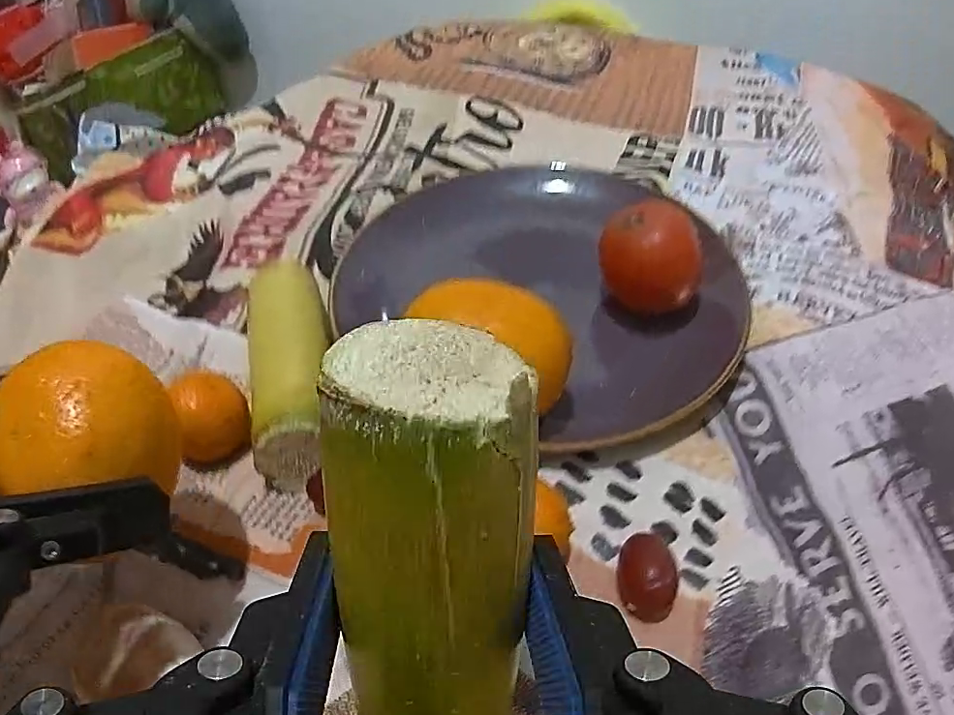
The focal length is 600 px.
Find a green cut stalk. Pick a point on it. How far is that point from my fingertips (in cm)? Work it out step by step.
Where the fingertips would meet: pixel (430, 573), depth: about 12.9 cm
Green cut stalk: pixel (424, 406), depth: about 8.5 cm
Ahead = object depth - fingertip depth = 8.5 - 12.9 = -4.4 cm
Right of the fingertips: about -0.1 cm
Down from the fingertips: about -3.7 cm
Distance = sqrt(ahead^2 + right^2 + down^2) = sqrt((-4.4)^2 + (-0.1)^2 + (-3.7)^2) = 5.7 cm
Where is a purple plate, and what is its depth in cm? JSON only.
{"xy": [527, 227], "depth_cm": 30.4}
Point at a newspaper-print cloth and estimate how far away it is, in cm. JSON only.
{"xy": [898, 516], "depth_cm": 18.0}
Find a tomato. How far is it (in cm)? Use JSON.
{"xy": [650, 249], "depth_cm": 23.0}
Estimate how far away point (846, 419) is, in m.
0.21
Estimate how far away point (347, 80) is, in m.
0.49
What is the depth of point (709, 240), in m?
0.26
